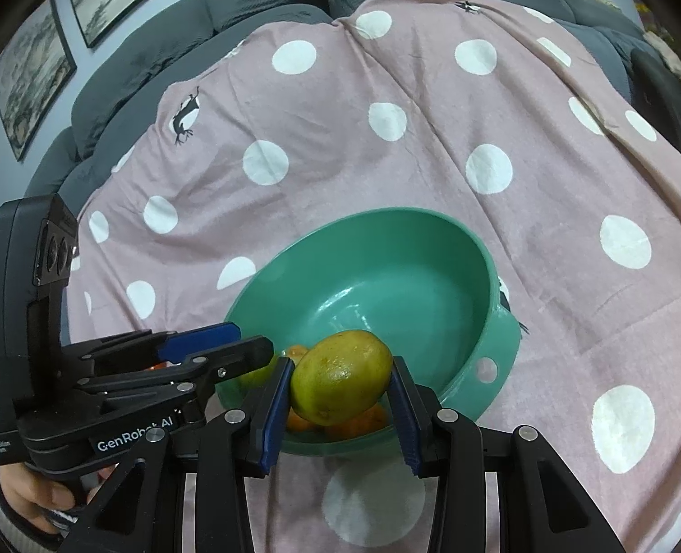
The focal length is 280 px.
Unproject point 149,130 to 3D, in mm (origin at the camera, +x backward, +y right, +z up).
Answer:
(-377, -356, 279)

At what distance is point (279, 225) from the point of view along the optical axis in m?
0.417

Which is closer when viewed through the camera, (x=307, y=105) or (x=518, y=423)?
(x=518, y=423)

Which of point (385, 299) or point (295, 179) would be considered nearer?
point (385, 299)

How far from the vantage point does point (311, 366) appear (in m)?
0.103

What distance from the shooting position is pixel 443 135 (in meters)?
0.339

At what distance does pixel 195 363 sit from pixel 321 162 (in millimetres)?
353

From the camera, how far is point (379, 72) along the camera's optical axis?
363 millimetres

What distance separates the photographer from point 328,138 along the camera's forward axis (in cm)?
37.9

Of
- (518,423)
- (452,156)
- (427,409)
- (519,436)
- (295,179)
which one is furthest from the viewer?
(295,179)

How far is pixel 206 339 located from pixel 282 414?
0.334 feet

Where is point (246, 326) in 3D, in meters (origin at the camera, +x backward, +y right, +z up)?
(-0.232, -0.083, -0.044)

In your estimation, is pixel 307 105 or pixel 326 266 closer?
pixel 326 266

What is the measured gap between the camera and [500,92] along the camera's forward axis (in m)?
0.272

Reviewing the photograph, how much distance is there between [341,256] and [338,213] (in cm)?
15.7

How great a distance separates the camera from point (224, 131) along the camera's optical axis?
354mm

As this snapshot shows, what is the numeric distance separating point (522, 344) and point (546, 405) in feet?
0.191

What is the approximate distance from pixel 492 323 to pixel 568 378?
0.114 meters

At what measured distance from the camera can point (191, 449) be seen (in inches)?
2.44

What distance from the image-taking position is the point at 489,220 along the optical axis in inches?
11.68

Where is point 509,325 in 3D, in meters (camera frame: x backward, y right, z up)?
(-0.116, 0.083, -0.023)

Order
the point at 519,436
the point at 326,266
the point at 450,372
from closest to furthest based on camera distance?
the point at 519,436 < the point at 450,372 < the point at 326,266

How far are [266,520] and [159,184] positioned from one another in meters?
0.476
